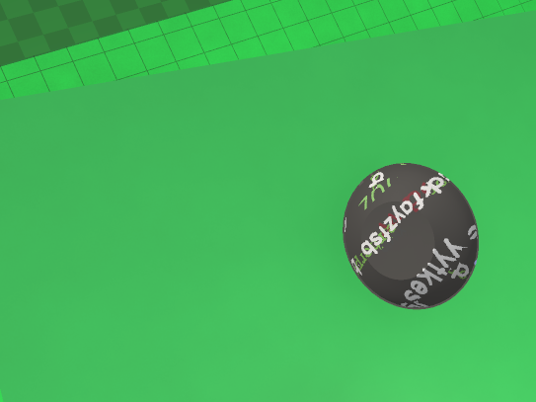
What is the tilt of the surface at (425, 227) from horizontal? about 2°
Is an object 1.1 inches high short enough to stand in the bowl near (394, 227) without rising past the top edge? no
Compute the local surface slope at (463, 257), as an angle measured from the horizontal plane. about 51°
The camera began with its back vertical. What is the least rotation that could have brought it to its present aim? about 72°
